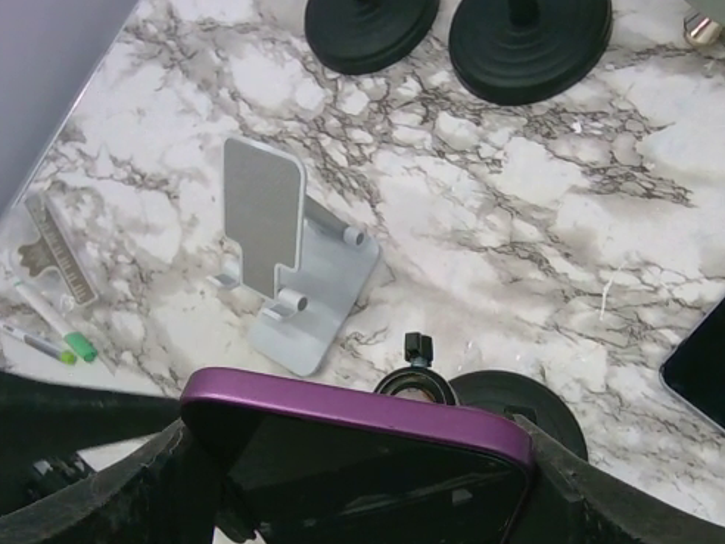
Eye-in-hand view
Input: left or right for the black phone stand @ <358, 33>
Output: left
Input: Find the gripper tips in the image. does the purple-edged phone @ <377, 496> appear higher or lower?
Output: lower
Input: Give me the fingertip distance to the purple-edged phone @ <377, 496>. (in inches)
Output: 1.0 inches
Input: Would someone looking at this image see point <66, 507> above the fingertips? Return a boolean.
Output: false
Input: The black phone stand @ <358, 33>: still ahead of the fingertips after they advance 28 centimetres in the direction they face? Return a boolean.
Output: true
